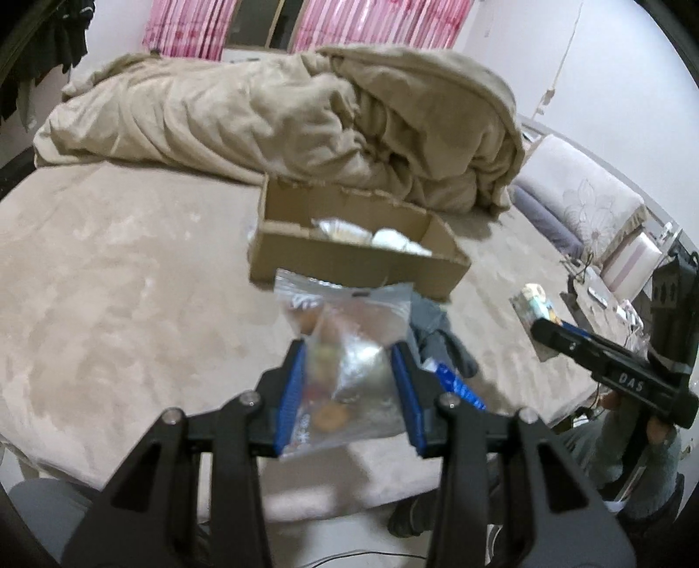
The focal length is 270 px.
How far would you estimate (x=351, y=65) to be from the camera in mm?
389

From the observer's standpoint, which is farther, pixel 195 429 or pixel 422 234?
pixel 422 234

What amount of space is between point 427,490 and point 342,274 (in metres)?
0.233

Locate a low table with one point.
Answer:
(611, 301)

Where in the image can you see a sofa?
(581, 200)

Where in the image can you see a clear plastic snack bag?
[349, 349]

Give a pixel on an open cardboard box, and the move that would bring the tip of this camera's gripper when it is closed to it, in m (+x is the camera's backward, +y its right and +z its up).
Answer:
(349, 258), offset (-0.125, 0.002, 0.058)

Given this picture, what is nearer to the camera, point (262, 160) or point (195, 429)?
point (195, 429)

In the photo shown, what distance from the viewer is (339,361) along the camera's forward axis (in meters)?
0.118

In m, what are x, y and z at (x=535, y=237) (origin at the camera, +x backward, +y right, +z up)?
(-0.833, 0.718, 0.174)

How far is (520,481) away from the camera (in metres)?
0.044

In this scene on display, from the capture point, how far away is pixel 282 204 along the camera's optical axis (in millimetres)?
322

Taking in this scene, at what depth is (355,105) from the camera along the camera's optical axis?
41.7cm

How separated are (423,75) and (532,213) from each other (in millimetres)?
987

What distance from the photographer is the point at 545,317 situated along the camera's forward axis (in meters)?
0.166

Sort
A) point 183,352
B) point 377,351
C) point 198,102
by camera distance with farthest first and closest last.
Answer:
1. point 198,102
2. point 183,352
3. point 377,351

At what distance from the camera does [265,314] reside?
9.41 inches

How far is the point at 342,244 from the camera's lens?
240 mm

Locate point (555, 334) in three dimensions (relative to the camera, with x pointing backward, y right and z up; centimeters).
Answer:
(-15.0, 15.2, -3.8)

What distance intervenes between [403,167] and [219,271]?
0.408 metres

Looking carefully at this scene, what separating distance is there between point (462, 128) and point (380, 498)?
50.9 centimetres
